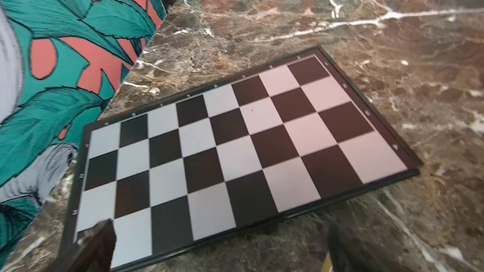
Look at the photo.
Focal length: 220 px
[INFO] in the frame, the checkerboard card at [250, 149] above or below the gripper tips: above
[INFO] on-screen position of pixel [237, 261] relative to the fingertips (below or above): below
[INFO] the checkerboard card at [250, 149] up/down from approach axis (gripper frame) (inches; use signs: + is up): -1.1
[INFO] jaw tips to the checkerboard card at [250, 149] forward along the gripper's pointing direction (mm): 89
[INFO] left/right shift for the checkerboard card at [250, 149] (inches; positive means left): -1.1
